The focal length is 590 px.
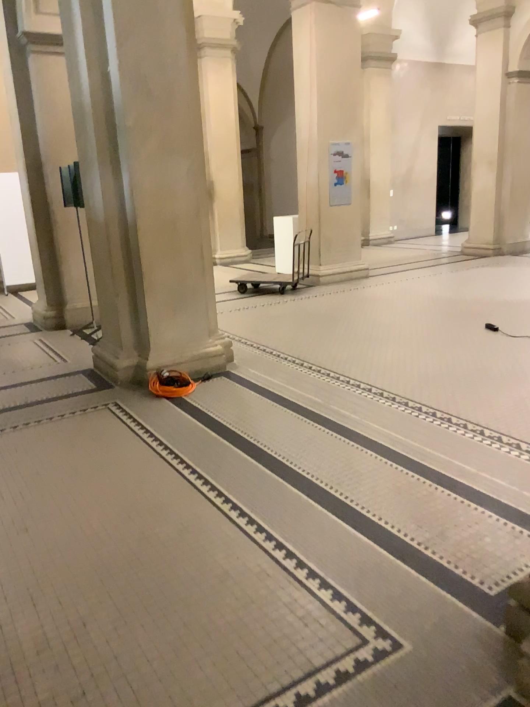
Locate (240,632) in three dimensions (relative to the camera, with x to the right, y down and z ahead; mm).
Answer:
(-84, 1017, 2086)

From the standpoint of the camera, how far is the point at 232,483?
3148mm

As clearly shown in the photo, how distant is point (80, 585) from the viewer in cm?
239

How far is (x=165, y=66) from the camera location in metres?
4.43

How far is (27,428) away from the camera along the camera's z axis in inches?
159

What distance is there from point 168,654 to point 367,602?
29.1 inches

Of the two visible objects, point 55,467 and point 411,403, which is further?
point 411,403

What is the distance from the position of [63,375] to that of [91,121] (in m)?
2.06

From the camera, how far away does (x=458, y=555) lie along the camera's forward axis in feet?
7.95

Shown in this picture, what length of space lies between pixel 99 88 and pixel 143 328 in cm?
184

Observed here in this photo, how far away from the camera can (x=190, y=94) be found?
4.59 metres

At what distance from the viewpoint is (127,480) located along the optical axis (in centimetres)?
323

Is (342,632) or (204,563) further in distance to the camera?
(204,563)

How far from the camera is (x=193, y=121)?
183 inches

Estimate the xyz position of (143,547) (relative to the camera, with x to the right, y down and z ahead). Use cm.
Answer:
(-54, 89, 262)

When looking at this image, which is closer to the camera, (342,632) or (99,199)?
(342,632)

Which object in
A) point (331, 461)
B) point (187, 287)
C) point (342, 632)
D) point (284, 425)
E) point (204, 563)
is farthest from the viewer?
point (187, 287)

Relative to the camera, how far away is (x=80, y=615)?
2.22m

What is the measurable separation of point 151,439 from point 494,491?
205 centimetres

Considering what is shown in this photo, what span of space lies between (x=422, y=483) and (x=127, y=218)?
2985 millimetres

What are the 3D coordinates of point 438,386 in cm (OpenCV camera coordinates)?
(131, 31, 440)

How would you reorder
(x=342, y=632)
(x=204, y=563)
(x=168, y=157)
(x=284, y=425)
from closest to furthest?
(x=342, y=632) < (x=204, y=563) < (x=284, y=425) < (x=168, y=157)

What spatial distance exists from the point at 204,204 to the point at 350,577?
11.1 feet
